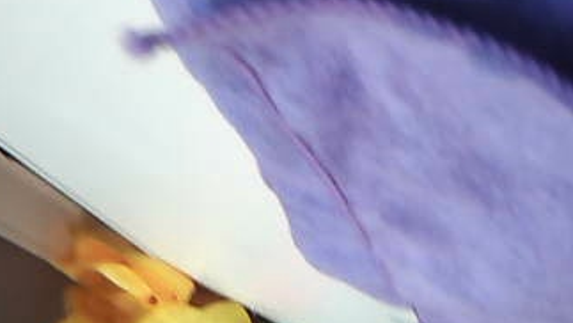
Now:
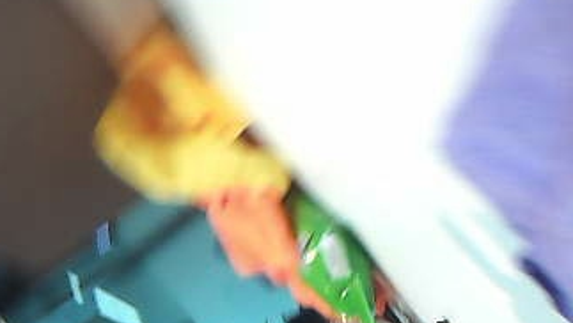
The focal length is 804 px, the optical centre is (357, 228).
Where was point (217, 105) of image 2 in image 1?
[158, 277]
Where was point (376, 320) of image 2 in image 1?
out of view
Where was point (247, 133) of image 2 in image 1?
[198, 292]
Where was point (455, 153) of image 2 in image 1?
[316, 263]
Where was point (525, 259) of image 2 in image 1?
out of view
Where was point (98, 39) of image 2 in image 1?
[30, 265]
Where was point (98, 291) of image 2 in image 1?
out of view
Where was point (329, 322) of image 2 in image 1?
out of view
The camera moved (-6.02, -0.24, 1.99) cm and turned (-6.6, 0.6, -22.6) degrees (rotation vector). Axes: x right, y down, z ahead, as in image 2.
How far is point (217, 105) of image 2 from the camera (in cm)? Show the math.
Match in image 1: (158, 277)
Lens distortion: small
Without the rotation = (158, 277) rotated by (6.6, -0.6, 22.6) degrees = (163, 104)
Parallax in x = 163 - 217 = -54 px
Pixels from centre = 163 - 357 = -194 px
Depth = (focal length · move right - pixels from centre · move ahead) / parallax = (804 · (-6.02) - (-194) · 1.99) / (-54) = (-4840.08 - (-386.06)) / (-54) = -4454.02 / (-54) = 82.5 cm
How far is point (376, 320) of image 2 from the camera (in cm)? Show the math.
Match in image 1: out of view, so can't triangulate
Estimated depth ≈ 88.1 cm
